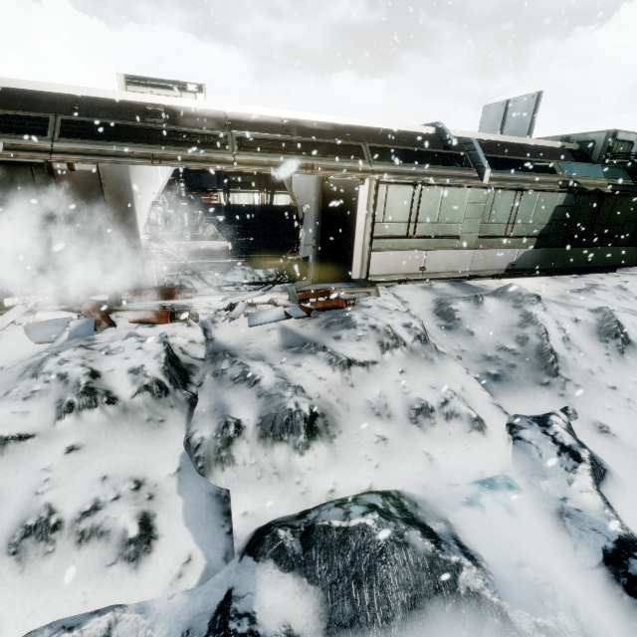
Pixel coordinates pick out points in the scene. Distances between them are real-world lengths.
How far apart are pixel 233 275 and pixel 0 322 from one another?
15.5 feet

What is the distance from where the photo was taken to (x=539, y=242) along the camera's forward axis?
10.8m

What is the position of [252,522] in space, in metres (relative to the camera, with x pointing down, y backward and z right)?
(2.42, -3.78, -0.79)

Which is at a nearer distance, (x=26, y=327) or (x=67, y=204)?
(x=26, y=327)

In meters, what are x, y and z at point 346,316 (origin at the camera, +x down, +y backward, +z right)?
(-0.05, -6.48, 0.58)

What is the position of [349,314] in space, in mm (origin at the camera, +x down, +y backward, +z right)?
(-92, -6535, 643)

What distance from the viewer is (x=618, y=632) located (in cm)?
313

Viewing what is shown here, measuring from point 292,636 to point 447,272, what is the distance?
31.1 ft

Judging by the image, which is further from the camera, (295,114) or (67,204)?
(295,114)

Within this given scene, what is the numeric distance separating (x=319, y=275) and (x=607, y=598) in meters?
7.59

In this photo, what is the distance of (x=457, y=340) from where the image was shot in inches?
289

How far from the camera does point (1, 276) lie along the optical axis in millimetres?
6621

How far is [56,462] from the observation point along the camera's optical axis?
3656 mm

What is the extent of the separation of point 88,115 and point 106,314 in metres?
5.15

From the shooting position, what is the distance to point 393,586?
3037 millimetres

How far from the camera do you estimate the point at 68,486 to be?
348 cm

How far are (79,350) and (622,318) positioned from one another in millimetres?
11527

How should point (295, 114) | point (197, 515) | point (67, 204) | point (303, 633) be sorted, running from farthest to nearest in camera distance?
1. point (295, 114)
2. point (67, 204)
3. point (197, 515)
4. point (303, 633)

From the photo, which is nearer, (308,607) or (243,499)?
(308,607)

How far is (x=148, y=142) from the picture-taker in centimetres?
1180

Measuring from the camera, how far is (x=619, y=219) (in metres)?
11.5

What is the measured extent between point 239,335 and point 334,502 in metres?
3.77

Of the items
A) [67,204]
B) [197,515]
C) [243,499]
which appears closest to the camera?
[197,515]
